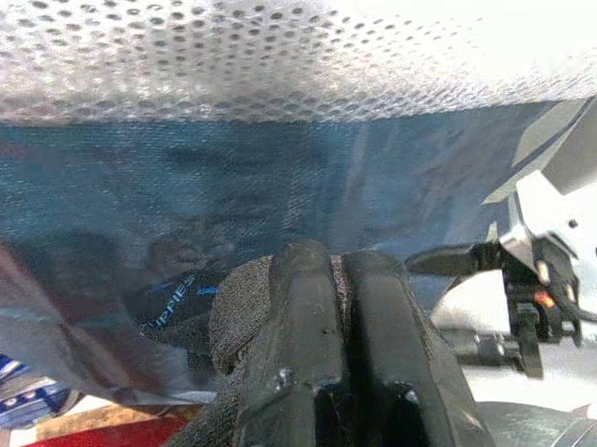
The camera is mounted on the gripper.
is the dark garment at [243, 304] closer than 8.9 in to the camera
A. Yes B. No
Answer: A.
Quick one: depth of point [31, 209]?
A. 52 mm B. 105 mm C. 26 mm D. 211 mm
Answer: D.
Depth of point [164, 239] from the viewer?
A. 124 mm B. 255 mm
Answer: B.
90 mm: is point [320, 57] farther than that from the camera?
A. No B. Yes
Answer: B.
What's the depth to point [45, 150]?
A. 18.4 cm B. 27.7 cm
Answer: A.
